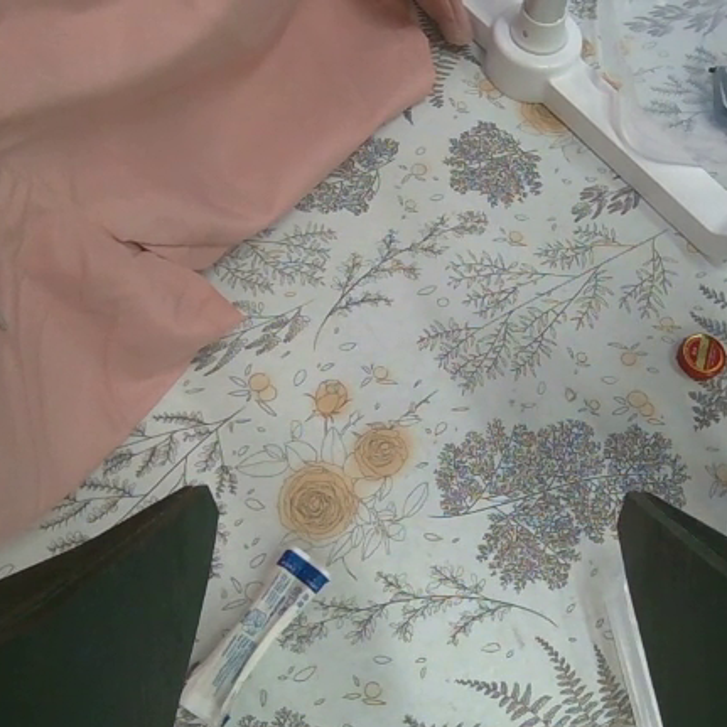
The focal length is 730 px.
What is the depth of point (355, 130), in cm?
41.3
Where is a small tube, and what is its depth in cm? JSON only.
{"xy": [215, 682], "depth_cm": 31.8}
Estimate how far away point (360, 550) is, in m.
0.354
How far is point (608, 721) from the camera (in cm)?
33.5
